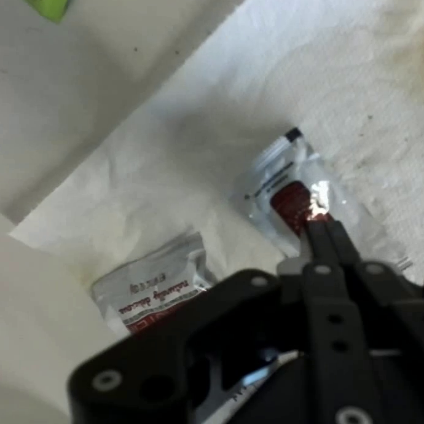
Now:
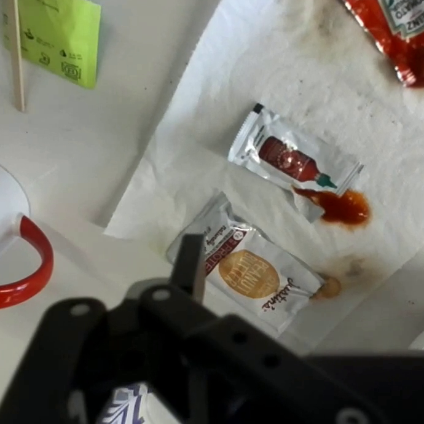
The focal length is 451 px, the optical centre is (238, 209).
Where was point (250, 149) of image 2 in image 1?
[261, 188]
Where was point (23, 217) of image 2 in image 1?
out of view
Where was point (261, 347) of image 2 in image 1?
on the gripper
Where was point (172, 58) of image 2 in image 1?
[191, 18]
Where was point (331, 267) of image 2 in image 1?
hidden
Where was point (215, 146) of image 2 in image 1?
[212, 166]
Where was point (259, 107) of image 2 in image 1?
[294, 133]
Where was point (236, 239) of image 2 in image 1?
hidden
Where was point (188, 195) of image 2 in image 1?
[149, 220]
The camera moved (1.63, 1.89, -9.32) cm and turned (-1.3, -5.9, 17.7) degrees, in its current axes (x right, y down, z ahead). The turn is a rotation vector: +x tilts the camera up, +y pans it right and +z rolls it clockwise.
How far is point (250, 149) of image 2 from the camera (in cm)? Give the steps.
Match in image 1: (261, 188)
Lens distortion: small
With the camera's turn undone = (261, 188) rotated by (1.3, 5.9, -17.7) degrees = (298, 164)
Parallax in x = 298 − 250 = 48 px
Pixels from centre = 298 − 238 = 60 px
Depth = (focal length × move right − pixels from centre × move ahead) ÷ parallax = (451 × 1.63 − 60 × (-9.32)) ÷ 48 = (735.13 − (-559.2)) ÷ 48 = 1294.33 ÷ 48 = 27.0 cm
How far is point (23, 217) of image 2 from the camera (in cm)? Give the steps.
Match in image 1: out of view, so can't triangulate
Estimated depth ≈ 31.7 cm
